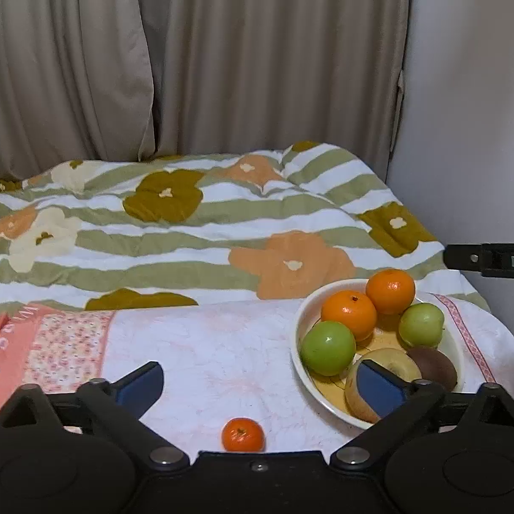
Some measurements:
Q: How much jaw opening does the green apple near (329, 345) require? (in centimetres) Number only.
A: 5.2
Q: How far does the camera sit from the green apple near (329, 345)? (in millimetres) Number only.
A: 289
